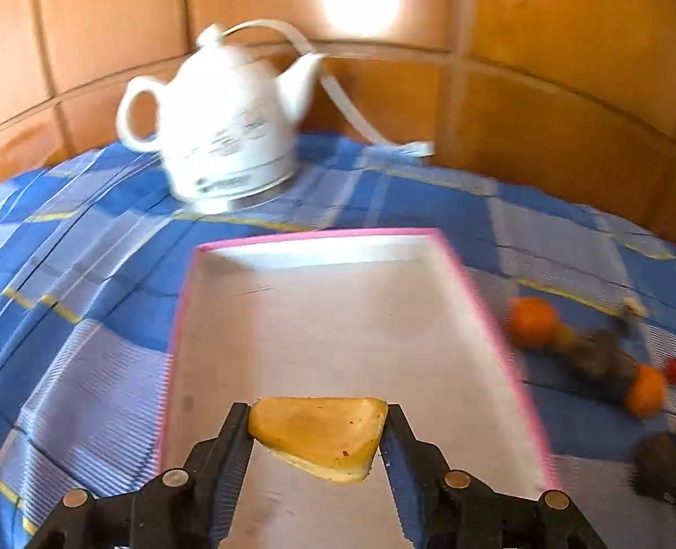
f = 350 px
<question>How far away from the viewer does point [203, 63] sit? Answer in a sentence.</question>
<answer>I'd say 28.3 cm.</answer>
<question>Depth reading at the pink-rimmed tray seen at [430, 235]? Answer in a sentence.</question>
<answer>Its depth is about 26.7 cm.</answer>
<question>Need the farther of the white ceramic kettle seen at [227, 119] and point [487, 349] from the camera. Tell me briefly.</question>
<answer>The white ceramic kettle seen at [227, 119], by depth.</answer>
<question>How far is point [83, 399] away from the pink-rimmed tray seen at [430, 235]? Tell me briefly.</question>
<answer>~28.1 cm</answer>
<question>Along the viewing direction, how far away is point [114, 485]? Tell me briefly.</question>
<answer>Roughly 13.7 cm.</answer>
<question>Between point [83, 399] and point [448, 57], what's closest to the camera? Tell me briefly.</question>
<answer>Point [83, 399], it seems.</answer>
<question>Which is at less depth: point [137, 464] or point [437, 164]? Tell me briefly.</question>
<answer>Point [137, 464], by the look of it.</answer>
